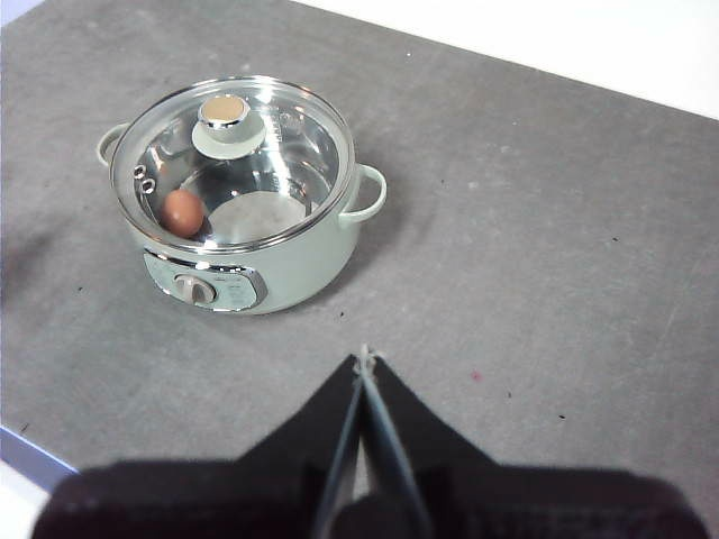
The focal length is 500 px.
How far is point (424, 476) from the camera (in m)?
0.070
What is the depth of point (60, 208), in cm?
62.8
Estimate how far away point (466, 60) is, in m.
0.793
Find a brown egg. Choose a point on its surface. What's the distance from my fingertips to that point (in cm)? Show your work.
Where the fingertips would meet: at (368, 365), depth ≈ 13.4 cm
Brown egg: at (181, 216), depth ≈ 53.0 cm
Ahead = object depth - fingertip depth = 53.0 - 13.4 = 39.6 cm
Right of the fingertips ≈ -19.5 cm
Down from the fingertips ≈ -8.0 cm
Distance = sqrt(ahead^2 + right^2 + down^2) = sqrt(39.6^2 + (-19.5)^2 + (-8.0)^2) = 44.9 cm
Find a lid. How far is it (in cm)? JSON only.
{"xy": [208, 191], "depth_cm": 58.8}
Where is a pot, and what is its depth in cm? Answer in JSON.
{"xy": [236, 174], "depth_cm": 59.4}
